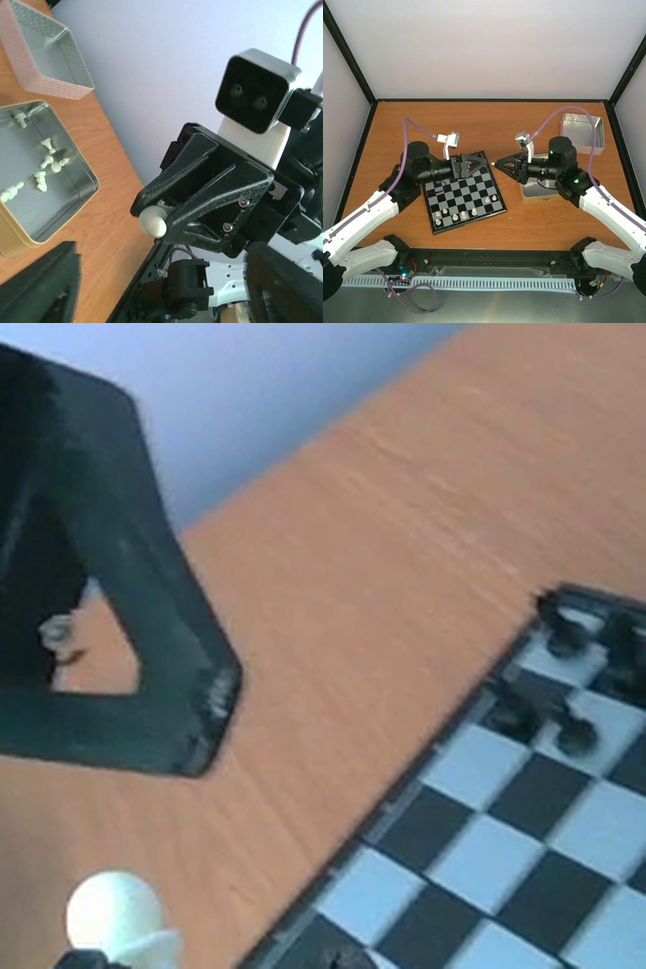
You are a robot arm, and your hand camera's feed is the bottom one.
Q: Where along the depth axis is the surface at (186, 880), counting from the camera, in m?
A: ~0.504 m
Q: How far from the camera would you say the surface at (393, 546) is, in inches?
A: ~23.4 in
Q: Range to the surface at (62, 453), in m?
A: ~0.168 m
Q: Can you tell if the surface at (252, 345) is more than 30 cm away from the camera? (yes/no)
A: yes
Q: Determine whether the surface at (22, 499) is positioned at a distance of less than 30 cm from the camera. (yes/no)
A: yes
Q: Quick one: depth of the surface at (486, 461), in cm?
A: ~60.7 cm
